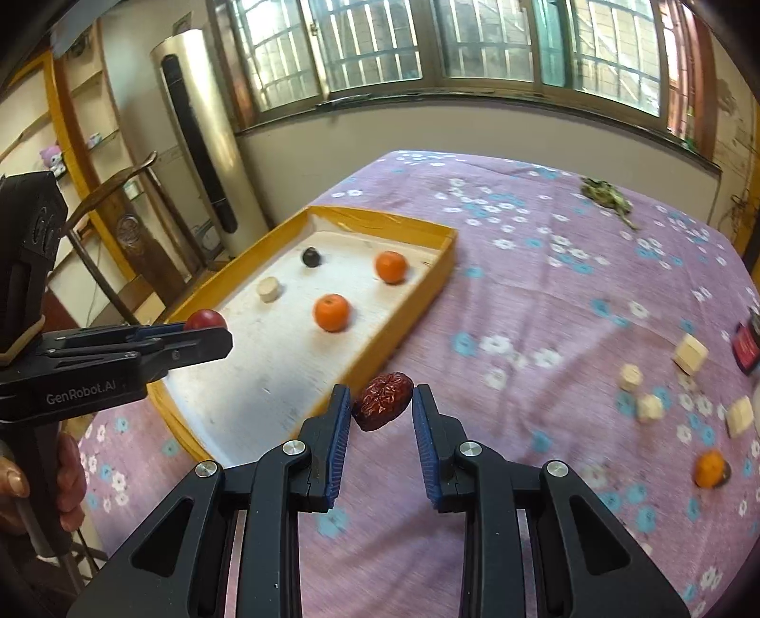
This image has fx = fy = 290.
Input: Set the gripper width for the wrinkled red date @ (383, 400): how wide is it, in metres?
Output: Looks like 0.019 m.
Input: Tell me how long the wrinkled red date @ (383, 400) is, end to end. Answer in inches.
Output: It comes to about 1.2 in.
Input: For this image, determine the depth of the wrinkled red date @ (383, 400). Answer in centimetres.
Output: It's roughly 11.9 cm from the lens.
